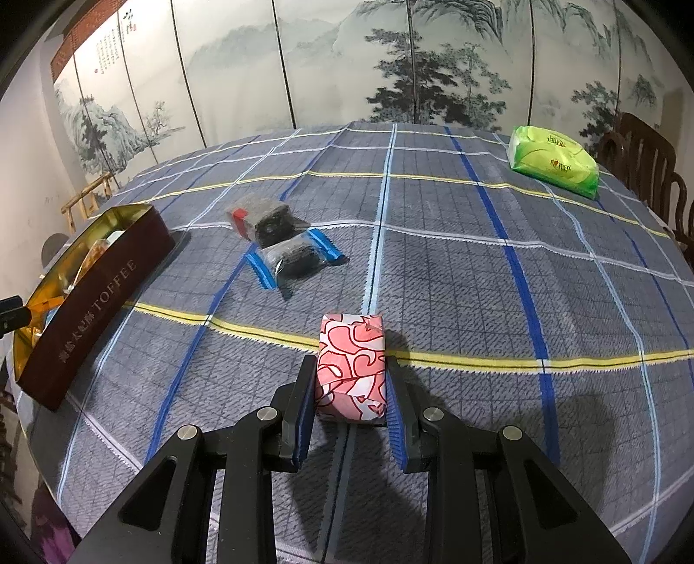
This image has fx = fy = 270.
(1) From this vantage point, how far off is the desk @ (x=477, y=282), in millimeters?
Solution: The depth is 162 mm.
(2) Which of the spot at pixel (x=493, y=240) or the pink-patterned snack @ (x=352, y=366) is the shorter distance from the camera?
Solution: Pretty sure it's the pink-patterned snack @ (x=352, y=366).
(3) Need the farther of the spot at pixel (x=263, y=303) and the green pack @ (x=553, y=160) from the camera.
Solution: The green pack @ (x=553, y=160) is deeper.
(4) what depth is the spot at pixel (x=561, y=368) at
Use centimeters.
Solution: Close to 11.2 cm.
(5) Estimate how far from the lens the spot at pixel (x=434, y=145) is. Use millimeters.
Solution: Looks like 353 mm.
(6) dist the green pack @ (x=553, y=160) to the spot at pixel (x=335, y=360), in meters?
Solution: That's roughly 0.355 m.
